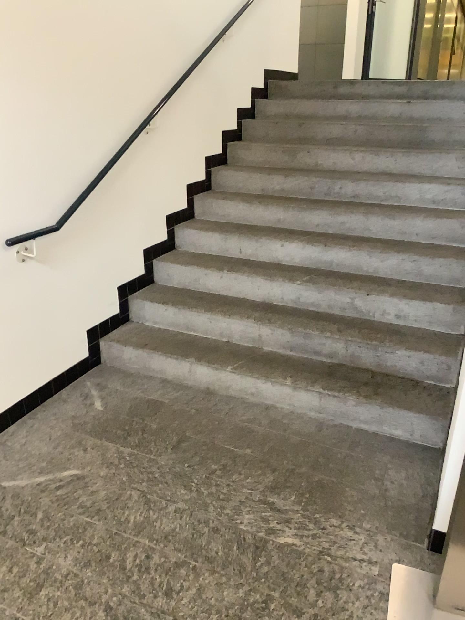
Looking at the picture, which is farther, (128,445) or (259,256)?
(259,256)

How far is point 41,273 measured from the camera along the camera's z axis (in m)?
2.51

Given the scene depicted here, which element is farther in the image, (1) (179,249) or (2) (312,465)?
(1) (179,249)

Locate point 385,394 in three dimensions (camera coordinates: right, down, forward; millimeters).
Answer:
(740, 441, 2490)

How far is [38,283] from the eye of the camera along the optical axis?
2510 mm

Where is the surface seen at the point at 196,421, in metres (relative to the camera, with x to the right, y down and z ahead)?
(-0.17, 0.58, 2.53)

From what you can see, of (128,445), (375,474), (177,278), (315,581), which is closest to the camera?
(315,581)

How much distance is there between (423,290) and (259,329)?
951 millimetres

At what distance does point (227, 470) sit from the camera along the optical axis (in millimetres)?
2199

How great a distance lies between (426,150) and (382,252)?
1.06 m

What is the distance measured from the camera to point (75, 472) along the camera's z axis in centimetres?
217

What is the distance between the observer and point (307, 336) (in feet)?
9.28

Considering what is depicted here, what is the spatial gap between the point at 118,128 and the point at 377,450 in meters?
2.16

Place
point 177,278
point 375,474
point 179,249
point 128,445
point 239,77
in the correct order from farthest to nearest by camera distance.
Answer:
point 239,77
point 179,249
point 177,278
point 128,445
point 375,474

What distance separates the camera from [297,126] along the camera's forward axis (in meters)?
4.37

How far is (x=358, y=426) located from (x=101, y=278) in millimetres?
1628

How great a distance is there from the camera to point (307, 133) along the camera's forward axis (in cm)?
427

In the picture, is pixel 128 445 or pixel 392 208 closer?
pixel 128 445

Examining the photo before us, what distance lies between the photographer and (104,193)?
9.37 ft

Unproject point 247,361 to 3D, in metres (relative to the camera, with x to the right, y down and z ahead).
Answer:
(0.08, 0.31, 2.79)

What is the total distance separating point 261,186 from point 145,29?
1.32 meters

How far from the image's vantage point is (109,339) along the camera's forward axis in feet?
10.0

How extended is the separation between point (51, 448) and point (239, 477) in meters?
0.87
